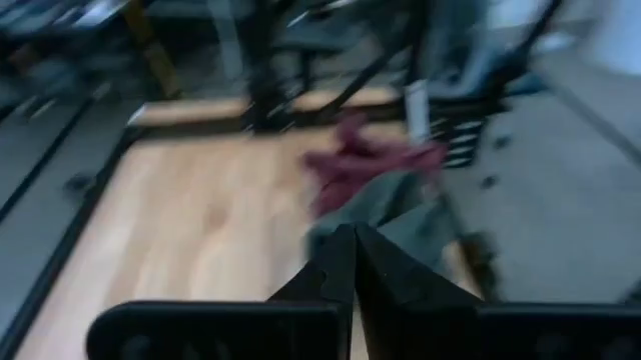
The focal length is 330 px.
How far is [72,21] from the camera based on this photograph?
1729 millimetres

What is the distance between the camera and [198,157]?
2.625 feet

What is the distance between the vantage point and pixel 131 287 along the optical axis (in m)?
0.56

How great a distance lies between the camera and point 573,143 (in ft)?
6.67

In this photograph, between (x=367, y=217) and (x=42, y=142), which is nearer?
(x=367, y=217)

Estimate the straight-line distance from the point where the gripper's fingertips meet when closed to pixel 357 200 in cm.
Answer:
35.7

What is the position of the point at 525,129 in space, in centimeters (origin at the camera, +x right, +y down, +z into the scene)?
(135.8, -36.1, 216.3)

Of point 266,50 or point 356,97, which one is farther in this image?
point 356,97

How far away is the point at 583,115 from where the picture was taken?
223.6cm

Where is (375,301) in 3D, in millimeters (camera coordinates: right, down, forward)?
(13, 29, 79)

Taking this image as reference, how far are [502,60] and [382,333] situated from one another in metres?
0.86

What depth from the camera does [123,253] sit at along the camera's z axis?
60.5 cm

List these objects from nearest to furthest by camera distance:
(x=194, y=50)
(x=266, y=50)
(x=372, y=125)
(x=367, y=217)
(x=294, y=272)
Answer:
(x=367, y=217) → (x=294, y=272) → (x=266, y=50) → (x=372, y=125) → (x=194, y=50)

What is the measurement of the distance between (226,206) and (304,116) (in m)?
0.33

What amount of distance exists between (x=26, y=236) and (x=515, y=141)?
2.91m

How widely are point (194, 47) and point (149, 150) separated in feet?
9.29

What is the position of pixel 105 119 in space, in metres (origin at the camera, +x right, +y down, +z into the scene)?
(-1.689, -0.494, 2.492)

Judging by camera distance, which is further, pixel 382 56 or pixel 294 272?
pixel 382 56

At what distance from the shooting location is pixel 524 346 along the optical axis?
3.6cm

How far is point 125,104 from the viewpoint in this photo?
2637mm

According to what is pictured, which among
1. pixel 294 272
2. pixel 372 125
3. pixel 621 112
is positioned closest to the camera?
pixel 294 272

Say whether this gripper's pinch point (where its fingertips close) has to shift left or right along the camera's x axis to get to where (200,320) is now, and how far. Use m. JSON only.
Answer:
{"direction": "left", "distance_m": 0.023}

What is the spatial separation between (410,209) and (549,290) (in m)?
1.36

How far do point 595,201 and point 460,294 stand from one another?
7.070 ft

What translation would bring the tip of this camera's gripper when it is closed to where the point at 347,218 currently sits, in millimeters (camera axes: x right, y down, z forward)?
(21, 27, 316)

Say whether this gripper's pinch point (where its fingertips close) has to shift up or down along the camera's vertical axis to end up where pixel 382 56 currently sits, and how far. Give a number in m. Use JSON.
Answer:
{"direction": "up", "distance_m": 0.311}

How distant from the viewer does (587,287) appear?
4.516ft
